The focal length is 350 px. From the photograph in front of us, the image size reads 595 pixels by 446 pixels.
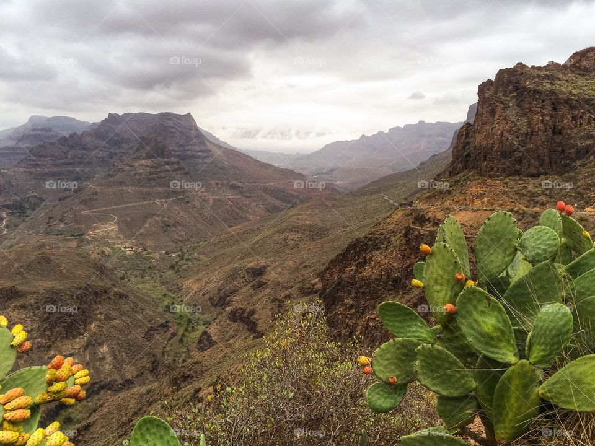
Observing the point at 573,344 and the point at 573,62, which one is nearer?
the point at 573,344

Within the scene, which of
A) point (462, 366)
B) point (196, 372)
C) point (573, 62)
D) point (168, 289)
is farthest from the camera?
point (168, 289)

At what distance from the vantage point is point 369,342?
581 inches

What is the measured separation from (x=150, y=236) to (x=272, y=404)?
72308 mm

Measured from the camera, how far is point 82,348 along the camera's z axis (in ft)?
92.1

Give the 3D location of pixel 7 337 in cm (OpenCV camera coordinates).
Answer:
(-274, 108, 328)

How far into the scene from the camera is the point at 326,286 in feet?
67.7

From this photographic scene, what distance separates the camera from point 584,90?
71.0 feet

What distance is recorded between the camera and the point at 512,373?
2.57 metres

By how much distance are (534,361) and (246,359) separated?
16636 mm

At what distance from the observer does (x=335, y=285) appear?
19.7m

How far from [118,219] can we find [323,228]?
49.9 m

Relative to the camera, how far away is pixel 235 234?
69188 mm

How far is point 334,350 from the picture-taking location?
9.05 m

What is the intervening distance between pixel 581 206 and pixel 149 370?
104 ft

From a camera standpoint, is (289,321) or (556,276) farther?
(289,321)

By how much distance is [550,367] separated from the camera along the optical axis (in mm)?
2766

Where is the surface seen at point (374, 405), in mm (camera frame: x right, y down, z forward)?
(787, 1876, 3562)

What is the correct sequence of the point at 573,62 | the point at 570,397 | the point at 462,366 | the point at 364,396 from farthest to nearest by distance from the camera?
1. the point at 573,62
2. the point at 364,396
3. the point at 462,366
4. the point at 570,397

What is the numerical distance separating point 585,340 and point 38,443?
14.6 feet

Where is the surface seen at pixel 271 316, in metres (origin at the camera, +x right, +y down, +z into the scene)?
(-1.98, 7.05, 26.02)

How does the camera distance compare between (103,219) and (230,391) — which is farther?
(103,219)

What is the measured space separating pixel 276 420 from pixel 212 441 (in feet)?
4.77
